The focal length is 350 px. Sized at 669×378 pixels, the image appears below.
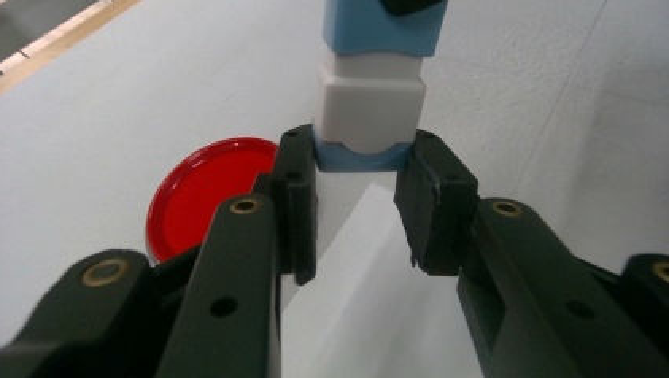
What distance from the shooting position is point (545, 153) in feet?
0.518

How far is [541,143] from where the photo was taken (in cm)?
16.1

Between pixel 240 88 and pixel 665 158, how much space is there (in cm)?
22.5

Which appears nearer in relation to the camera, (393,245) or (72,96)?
(393,245)

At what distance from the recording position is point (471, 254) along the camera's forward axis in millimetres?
81

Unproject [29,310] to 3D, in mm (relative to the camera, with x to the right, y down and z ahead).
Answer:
(-146, 58, 163)

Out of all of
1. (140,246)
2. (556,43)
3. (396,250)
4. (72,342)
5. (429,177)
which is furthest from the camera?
(556,43)

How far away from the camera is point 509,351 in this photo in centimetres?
6.2

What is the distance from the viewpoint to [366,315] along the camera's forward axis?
0.132 metres

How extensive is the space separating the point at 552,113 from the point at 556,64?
39 millimetres

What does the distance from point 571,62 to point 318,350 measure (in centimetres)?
19.6

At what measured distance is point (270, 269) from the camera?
0.199 ft

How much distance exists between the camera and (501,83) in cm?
18.7

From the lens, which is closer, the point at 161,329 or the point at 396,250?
the point at 161,329

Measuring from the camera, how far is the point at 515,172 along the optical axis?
0.155 m

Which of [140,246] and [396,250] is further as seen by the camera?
[140,246]

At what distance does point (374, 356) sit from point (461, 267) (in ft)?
0.190

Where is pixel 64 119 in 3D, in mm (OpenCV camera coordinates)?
(-197, -51, 248)

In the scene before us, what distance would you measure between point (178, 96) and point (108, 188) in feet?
0.257

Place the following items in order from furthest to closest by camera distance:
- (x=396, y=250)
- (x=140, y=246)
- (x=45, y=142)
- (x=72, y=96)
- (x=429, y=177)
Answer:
1. (x=72, y=96)
2. (x=45, y=142)
3. (x=140, y=246)
4. (x=396, y=250)
5. (x=429, y=177)

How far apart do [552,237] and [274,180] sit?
6.1 cm

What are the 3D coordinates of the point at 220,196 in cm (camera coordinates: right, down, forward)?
(-5.5, 0.3, 16.4)

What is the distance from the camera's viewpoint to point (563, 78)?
182 mm
